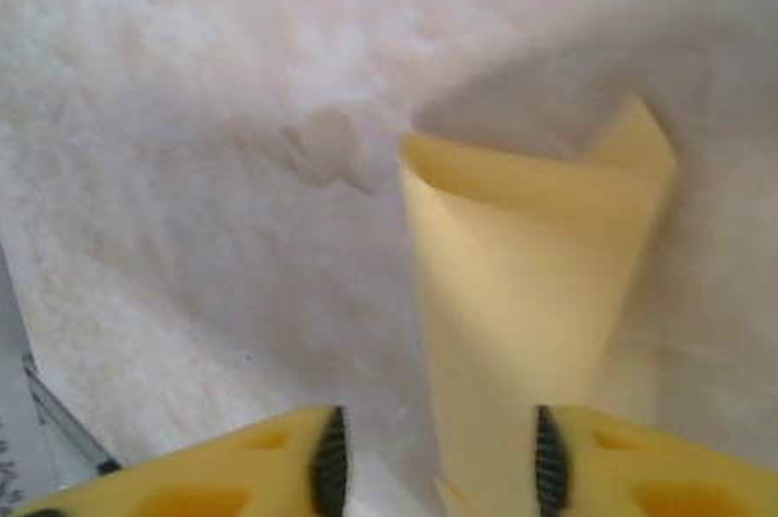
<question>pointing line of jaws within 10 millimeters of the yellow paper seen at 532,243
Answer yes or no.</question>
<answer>no</answer>
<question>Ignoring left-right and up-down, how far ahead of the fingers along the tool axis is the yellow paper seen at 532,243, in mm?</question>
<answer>61</answer>
